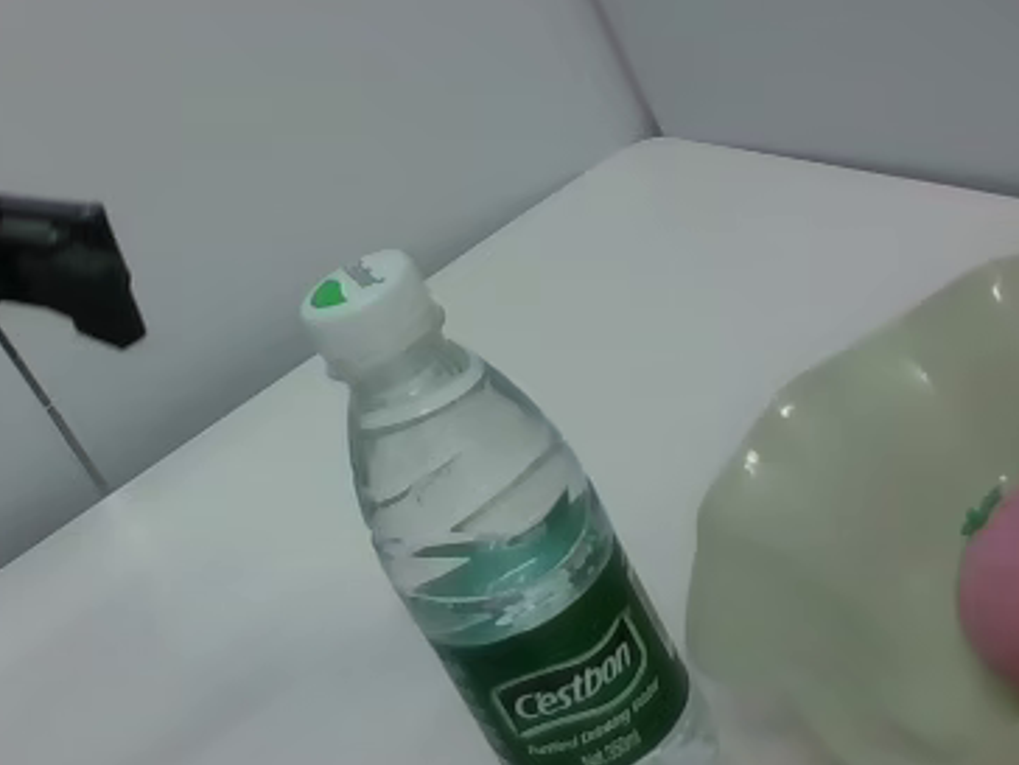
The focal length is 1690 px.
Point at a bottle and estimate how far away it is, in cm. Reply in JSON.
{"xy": [533, 575], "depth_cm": 43.0}
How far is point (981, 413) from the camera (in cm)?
51.6
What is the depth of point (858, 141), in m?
0.759
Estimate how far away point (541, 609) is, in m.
0.432
